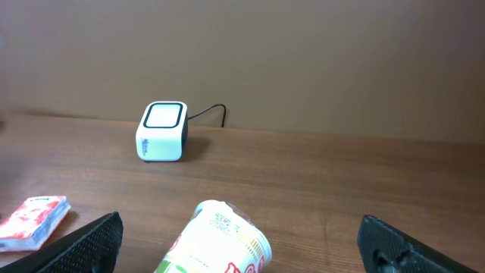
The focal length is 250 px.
Would the white barcode scanner survive a crop that discards everything to the right of the gripper?
yes

In a coordinate system for this image where y increases upward, would the cup get a lower y value than the white barcode scanner?
yes

If the white barcode scanner were dragged vertically to the bottom of the photo, would the bottom-right quarter contain it?
no

Rejecting the object shown higher in the frame, which of the cup or the white barcode scanner would be chosen?
the cup

